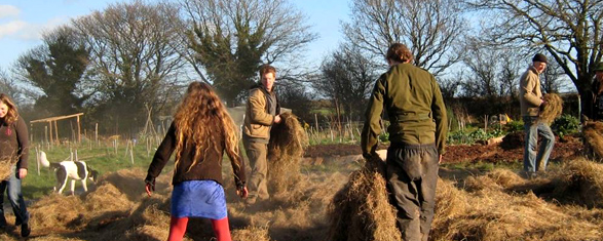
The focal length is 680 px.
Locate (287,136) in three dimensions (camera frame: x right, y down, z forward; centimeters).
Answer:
(-18, 21, 858)

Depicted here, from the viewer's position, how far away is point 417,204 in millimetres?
5377

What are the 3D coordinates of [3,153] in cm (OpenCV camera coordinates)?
(-315, 35, 722)

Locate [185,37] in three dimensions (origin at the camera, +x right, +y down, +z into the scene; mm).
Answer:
(-6312, -4526, 37012)

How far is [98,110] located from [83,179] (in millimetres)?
28023

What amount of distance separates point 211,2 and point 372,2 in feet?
28.7

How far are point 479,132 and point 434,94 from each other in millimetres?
12785

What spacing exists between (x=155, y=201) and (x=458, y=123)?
52.2 feet

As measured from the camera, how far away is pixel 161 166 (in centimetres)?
517

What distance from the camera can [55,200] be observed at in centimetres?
891

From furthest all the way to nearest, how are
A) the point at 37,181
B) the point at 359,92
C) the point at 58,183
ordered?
the point at 359,92, the point at 37,181, the point at 58,183

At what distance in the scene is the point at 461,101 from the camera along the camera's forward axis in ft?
102

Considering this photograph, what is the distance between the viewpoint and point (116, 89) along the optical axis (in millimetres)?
38225

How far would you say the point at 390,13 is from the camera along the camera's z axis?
34.8 metres

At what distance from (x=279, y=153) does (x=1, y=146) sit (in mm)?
3208

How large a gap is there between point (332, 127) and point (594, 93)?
1381cm

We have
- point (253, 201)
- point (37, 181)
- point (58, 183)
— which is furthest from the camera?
point (37, 181)

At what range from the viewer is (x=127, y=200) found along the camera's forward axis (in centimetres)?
931

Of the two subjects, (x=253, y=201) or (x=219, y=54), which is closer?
(x=253, y=201)

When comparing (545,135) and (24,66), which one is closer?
(545,135)

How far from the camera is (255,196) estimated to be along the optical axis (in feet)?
26.1

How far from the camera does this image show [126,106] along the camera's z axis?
38.4 metres

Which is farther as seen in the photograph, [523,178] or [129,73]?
[129,73]
